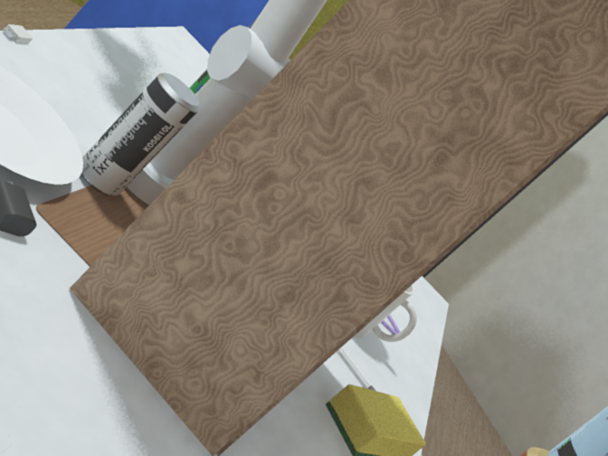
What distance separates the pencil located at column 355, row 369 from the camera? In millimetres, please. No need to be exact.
1098
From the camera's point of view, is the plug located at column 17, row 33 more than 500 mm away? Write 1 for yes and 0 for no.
1
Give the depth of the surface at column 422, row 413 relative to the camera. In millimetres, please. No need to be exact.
1175
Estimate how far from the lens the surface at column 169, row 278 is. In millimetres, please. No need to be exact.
750
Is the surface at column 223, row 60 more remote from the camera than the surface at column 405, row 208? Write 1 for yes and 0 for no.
1
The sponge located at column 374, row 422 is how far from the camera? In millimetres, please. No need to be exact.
948
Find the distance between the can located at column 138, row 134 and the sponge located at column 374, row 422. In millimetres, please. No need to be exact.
379
